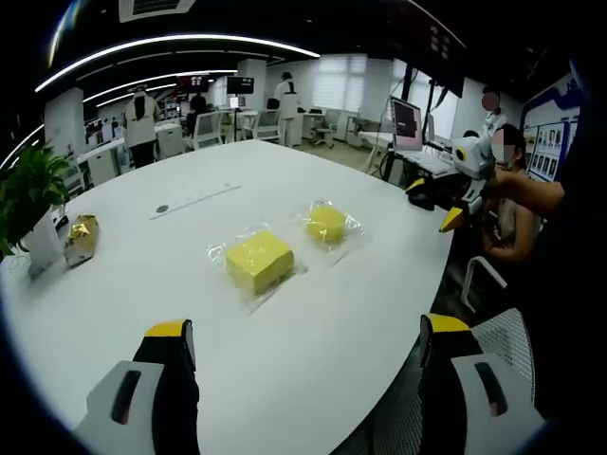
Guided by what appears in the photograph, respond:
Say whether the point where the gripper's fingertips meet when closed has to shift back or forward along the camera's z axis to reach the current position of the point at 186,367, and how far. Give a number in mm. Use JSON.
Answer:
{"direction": "back", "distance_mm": 66}

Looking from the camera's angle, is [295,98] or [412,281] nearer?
[412,281]

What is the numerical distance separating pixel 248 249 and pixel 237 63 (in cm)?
729.3

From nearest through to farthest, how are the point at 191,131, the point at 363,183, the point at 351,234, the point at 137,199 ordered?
1. the point at 351,234
2. the point at 137,199
3. the point at 363,183
4. the point at 191,131

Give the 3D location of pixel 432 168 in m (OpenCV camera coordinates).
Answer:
(0.484, -0.229, 0.646)

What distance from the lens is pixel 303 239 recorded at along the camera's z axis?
1.291 ft

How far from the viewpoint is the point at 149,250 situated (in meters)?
0.31

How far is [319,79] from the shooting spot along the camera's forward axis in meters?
4.34

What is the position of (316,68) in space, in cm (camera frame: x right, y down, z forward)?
(25.2, -434.9, 424.3)

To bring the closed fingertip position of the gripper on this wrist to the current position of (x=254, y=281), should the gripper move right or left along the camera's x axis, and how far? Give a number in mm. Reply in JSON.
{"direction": "left", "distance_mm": 68}

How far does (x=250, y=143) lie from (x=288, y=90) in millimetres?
2604

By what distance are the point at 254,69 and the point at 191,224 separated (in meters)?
6.70

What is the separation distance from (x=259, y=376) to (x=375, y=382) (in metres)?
0.14

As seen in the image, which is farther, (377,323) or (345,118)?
(345,118)

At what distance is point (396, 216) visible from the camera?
504 mm

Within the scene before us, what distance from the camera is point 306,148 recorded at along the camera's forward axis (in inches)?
161.10

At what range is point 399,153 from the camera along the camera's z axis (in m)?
0.72

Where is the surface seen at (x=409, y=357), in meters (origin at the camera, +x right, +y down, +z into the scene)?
(0.139, 0.177, 0.204)

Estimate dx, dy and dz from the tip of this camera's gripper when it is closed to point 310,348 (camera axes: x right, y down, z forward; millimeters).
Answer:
(7, 99, 92)

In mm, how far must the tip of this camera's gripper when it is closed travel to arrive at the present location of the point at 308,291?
173

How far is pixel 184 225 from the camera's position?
0.39m

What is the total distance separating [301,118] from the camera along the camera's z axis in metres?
3.72

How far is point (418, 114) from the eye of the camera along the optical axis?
79.8 centimetres

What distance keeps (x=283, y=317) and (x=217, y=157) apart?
79.1 centimetres

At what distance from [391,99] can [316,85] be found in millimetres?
5058

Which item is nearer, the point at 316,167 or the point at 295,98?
the point at 316,167

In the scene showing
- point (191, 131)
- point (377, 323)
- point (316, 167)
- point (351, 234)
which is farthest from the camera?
point (191, 131)
